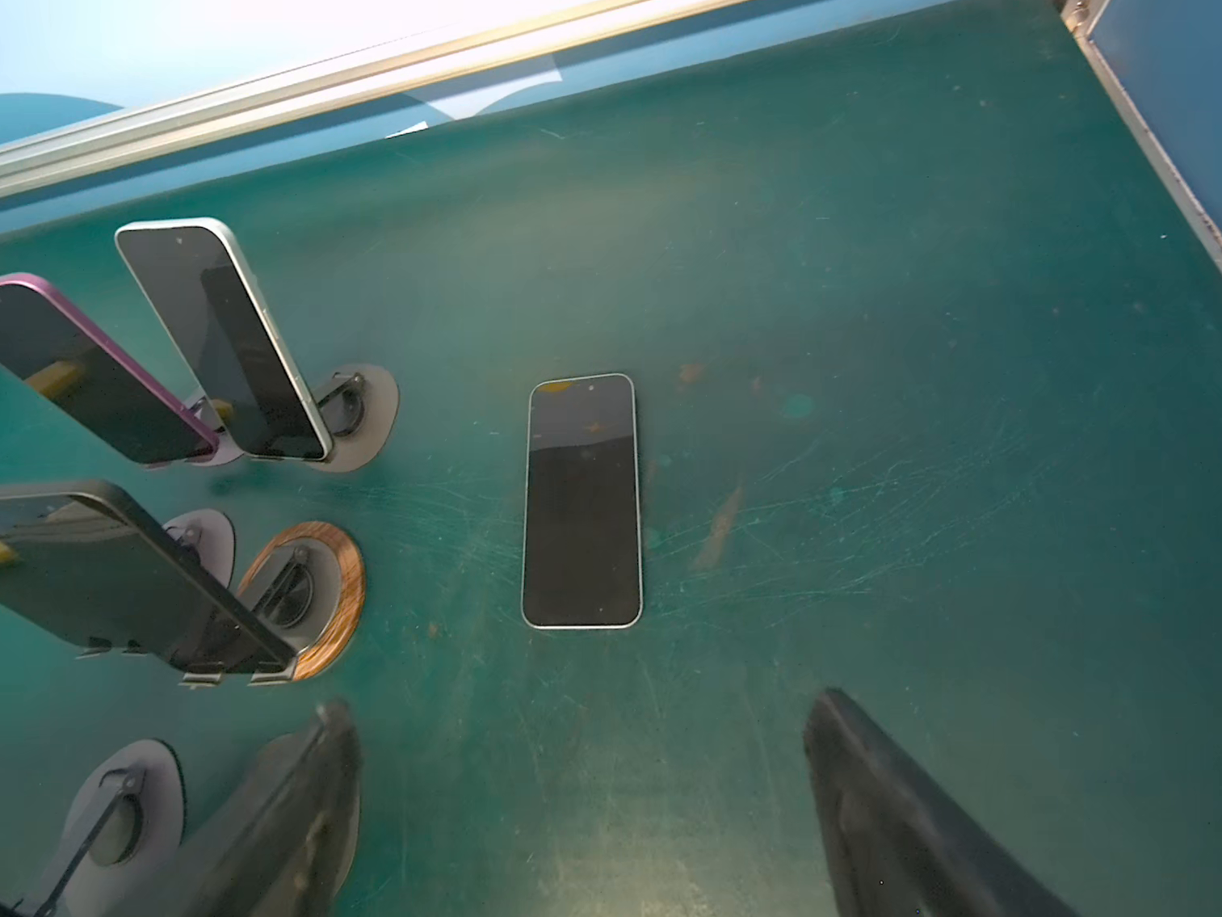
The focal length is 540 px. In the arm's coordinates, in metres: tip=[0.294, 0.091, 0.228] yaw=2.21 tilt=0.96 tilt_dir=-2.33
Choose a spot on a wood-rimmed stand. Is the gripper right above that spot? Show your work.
Wood-rimmed stand: at (329, 607)
Going straight down, the gripper lands at: (664, 712)
Offset right in the picture ~ -0.203 m
Offset up in the picture ~ 0.057 m
Picture right, in the arm's axes = (cos(yaw), sin(yaw)) = (cos(2.21), sin(2.21)) = (-0.597, 0.803)
Picture up, in the arm's axes = (-sin(yaw), cos(yaw)) = (-0.803, -0.597)
Move = offset right * picture right + offset up * picture up = -0.203 * (-0.597, 0.803) + 0.057 * (-0.803, -0.597) = (0.075, -0.197) m
Goal = tip + move = (0.294, 0.091) + (0.075, -0.197) = (0.369, -0.106) m
Length of the move = sqrt(0.075**2 + (-0.197)**2) = 0.211 m
Lined up (within 0.02 m)? 0.211 >= 0.02, so no
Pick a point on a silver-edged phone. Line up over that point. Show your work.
Silver-edged phone: at (580, 502)
Going straight down, the gripper lands at: (664, 712)
Offset right in the picture ~ -0.042 m
Offset up in the picture ~ 0.108 m
Picture right, in the arm's axes = (cos(yaw), sin(yaw)) = (cos(2.21), sin(2.21)) = (-0.597, 0.803)
Picture up, in the arm's axes = (-sin(yaw), cos(yaw)) = (-0.803, -0.597)
Move = offset right * picture right + offset up * picture up = -0.042 * (-0.597, 0.803) + 0.108 * (-0.803, -0.597) = (-0.062, -0.098) m
Goal = tip + move = (0.294, 0.091) + (-0.062, -0.098) = (0.232, -0.007) m
Length of the move = sqrt((-0.062)**2 + (-0.098)**2) = 0.116 m
Already lined up (within 0.02 m)? 0.116 >= 0.02, so no
